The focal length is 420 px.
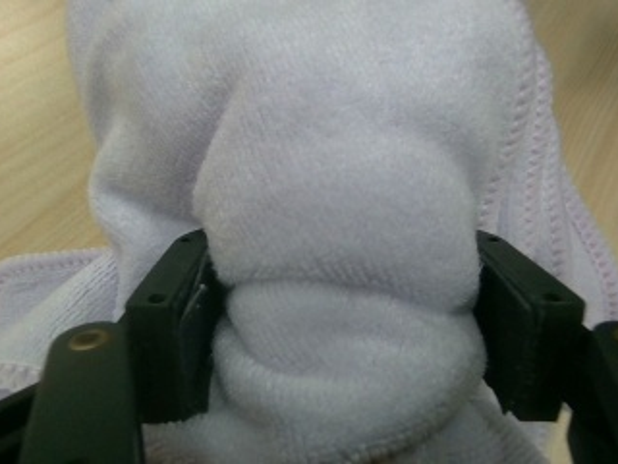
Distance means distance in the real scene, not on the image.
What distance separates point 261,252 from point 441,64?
4.6 centimetres

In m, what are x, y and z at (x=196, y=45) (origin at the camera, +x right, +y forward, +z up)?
(-0.022, 0.081, 0.036)

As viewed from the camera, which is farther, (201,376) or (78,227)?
(78,227)

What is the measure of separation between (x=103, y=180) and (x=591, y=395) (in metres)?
0.10

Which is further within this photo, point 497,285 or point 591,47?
point 591,47

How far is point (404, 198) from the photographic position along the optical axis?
0.07 meters

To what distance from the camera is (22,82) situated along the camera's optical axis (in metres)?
0.16

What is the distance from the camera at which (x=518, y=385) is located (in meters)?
0.07

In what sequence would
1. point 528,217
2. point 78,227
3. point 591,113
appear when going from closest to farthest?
point 528,217 < point 78,227 < point 591,113

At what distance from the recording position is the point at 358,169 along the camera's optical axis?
0.07m

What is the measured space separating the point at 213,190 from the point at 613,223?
185 millimetres

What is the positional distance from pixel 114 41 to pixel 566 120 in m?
0.21

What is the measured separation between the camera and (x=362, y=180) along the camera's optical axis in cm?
7.0

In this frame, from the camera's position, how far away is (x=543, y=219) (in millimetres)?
114

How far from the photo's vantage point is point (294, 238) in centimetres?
7.2

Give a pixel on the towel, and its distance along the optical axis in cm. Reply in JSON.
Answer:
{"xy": [340, 254], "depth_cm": 7.1}

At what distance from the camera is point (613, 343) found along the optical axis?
6.3 centimetres

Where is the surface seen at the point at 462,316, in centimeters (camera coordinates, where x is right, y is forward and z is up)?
(2.9, 8.0, -1.6)
